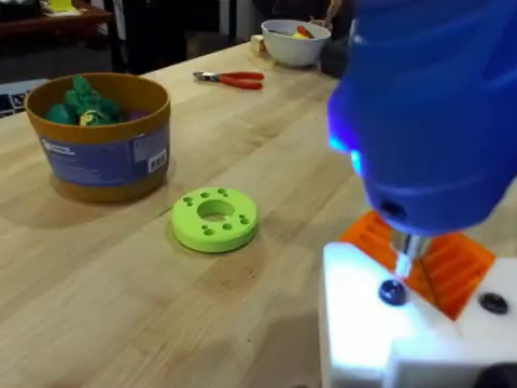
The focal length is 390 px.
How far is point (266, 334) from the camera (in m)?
0.32
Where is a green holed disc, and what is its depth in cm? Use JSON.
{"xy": [213, 219], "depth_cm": 42.0}
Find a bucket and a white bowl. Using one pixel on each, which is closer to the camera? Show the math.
Bucket: pixel (99, 136), depth ≈ 36.5 cm
White bowl: pixel (291, 40), depth ≈ 80.0 cm
Depths: 36.5 < 80.0
Closer: bucket
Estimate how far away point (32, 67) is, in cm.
137.9
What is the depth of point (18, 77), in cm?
134.0
